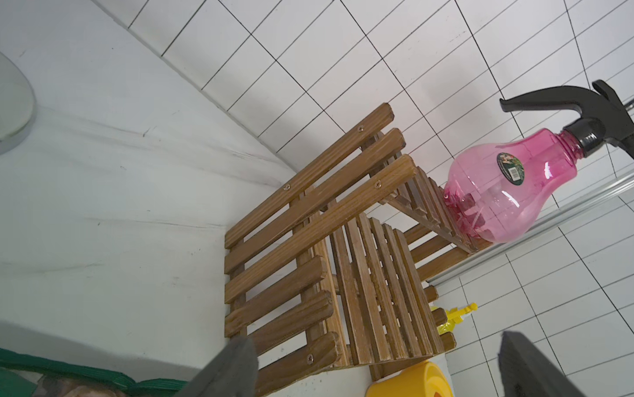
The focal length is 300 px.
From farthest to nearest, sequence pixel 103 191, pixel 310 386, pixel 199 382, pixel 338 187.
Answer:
pixel 310 386 → pixel 103 191 → pixel 338 187 → pixel 199 382

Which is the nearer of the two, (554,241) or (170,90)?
(170,90)

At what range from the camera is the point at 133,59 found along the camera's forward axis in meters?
0.490

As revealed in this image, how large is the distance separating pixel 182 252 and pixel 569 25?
0.718m

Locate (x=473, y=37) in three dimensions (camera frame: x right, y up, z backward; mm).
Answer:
(285, 275, -485)

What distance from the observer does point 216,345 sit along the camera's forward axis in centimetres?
37.7

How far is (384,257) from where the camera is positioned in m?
0.455

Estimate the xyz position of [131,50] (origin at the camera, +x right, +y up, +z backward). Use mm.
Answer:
(-279, 216, -497)

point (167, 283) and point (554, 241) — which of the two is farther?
point (554, 241)

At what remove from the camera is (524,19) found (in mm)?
455

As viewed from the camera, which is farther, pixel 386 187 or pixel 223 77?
pixel 223 77

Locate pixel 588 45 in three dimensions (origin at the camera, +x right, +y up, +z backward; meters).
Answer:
(0.522, 0.276, -0.476)

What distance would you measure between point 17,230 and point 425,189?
0.399m

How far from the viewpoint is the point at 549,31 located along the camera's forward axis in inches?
18.33

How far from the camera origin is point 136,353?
12.71 inches

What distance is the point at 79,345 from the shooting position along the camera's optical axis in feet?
0.979

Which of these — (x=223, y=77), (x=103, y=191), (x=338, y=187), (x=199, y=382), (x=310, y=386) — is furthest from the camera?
(x=223, y=77)

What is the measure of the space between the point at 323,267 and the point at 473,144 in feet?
1.768

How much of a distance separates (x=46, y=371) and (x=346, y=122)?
0.520 m

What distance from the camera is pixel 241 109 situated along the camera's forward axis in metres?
0.603

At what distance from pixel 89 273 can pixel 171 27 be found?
1.207 ft

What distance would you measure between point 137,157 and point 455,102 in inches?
22.01

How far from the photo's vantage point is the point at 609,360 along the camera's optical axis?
561mm
